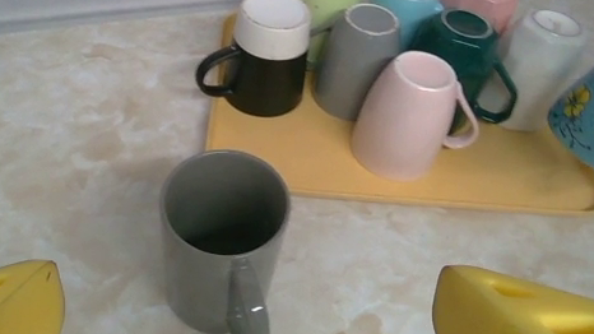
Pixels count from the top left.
Question: Which side of the image has the teal mug at (x=464, y=50) in it, left or right?
Answer: right

Question: Pushing the tray at (x=420, y=184) from its right side in the image, would it travel toward the edge or the middle of the photo?
Answer: the middle

Question: From the camera's spot, on which side of the grey mug at (x=222, y=235) should I tell someone to look for the teal mug at (x=464, y=50), left or right?
Answer: right

Question: Which vertical line of a 3x3 composition grid lies closer to the tray at (x=420, y=184): right or left?
Answer: right

